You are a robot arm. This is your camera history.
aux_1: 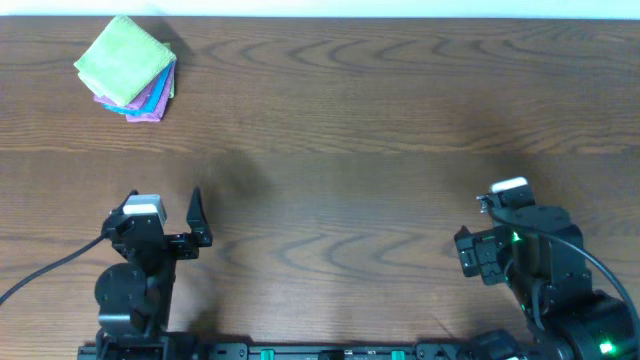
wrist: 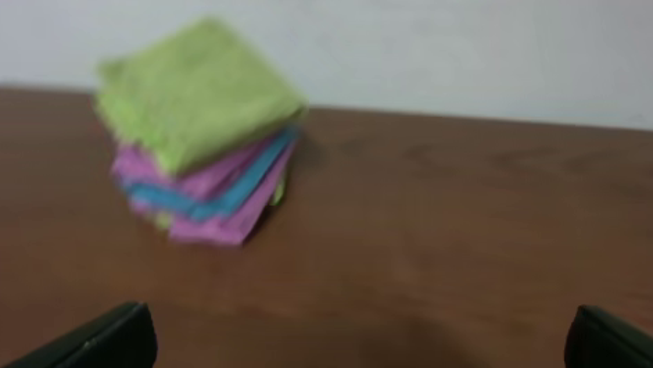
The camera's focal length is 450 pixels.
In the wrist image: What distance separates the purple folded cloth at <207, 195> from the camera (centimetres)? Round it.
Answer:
39 centimeters
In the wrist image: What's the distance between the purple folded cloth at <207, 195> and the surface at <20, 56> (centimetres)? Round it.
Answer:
52 centimeters
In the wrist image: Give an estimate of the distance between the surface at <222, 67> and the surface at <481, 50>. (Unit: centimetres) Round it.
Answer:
37 centimeters
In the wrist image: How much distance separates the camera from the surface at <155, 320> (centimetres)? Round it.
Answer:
38 centimeters
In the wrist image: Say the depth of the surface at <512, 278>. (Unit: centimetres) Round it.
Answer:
41 centimeters
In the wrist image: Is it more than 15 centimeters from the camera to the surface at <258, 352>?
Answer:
yes
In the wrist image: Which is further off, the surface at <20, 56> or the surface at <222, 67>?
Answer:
the surface at <20, 56>
